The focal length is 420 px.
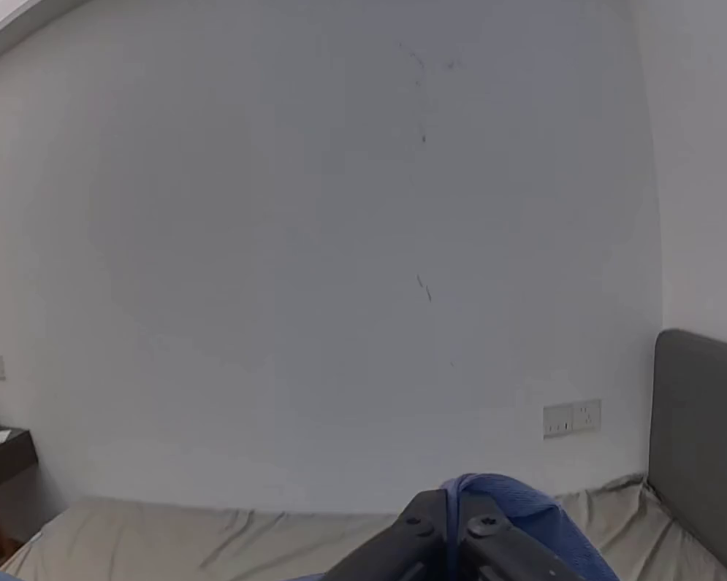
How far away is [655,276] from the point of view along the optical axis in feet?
3.20

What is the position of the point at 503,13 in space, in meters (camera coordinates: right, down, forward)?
(0.364, -0.833, 1.010)

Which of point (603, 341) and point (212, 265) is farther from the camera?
point (212, 265)

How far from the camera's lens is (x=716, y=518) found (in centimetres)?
60.0

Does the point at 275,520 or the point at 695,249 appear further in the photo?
the point at 275,520

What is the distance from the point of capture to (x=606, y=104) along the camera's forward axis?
976mm

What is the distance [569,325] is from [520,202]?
1.199 feet

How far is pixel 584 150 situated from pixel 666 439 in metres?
0.85

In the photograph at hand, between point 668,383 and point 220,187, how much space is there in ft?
4.52

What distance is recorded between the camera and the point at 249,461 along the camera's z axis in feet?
3.97

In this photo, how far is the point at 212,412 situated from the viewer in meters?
1.22

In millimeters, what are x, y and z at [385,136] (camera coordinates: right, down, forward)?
(47, -419, 1091)

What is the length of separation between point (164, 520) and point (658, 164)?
1874 millimetres

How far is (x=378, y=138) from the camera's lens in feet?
3.59

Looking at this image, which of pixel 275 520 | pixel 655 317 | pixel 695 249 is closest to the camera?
pixel 695 249

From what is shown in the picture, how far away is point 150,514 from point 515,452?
121.7 cm

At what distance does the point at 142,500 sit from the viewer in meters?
1.28

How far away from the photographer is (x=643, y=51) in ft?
2.97

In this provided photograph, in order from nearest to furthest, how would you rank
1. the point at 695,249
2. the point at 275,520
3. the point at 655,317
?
the point at 695,249, the point at 655,317, the point at 275,520

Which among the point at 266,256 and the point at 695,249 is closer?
the point at 695,249

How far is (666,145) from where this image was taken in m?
0.88

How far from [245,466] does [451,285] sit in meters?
0.84

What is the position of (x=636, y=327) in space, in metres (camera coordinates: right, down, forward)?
(0.768, 0.100, 0.994)
